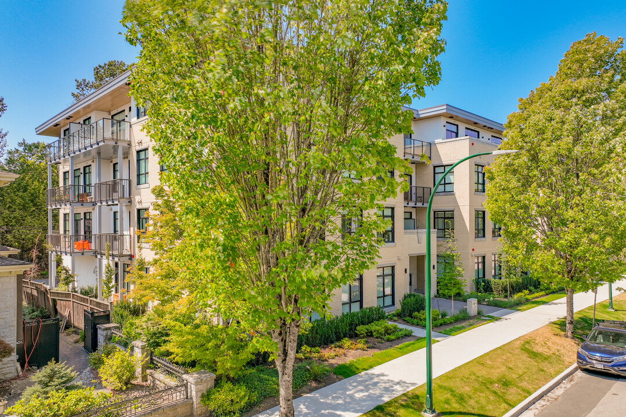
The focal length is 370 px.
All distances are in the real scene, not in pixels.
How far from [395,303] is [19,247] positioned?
36673 mm

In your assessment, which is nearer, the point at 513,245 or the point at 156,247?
the point at 156,247

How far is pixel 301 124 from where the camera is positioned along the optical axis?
774 centimetres

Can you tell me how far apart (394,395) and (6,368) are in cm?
1246

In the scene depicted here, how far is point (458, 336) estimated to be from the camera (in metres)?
16.8

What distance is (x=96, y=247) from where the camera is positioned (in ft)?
71.0

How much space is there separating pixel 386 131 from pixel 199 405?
8.29 metres

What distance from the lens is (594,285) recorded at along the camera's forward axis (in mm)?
16078

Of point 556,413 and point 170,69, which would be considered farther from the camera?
point 556,413

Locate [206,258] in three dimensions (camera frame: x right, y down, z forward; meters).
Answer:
(-2.08, 0.98, 7.33)

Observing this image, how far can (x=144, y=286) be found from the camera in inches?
523

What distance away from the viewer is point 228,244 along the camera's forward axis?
6.88 meters

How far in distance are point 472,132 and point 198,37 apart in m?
27.9

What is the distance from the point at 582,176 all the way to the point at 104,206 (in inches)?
1003

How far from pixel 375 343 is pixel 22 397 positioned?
11.9 m

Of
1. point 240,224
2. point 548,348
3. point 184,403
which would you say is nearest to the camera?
point 240,224

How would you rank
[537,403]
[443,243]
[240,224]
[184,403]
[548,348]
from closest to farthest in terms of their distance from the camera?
[240,224], [184,403], [537,403], [548,348], [443,243]

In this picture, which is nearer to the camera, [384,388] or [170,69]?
[170,69]

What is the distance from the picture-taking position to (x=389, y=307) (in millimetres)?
20703

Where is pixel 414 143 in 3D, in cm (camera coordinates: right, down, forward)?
(689, -440, 2548)

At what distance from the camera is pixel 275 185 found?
302 inches

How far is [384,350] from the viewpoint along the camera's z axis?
588 inches

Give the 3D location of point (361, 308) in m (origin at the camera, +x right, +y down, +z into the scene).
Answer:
(2.45, 5.03, 18.72)
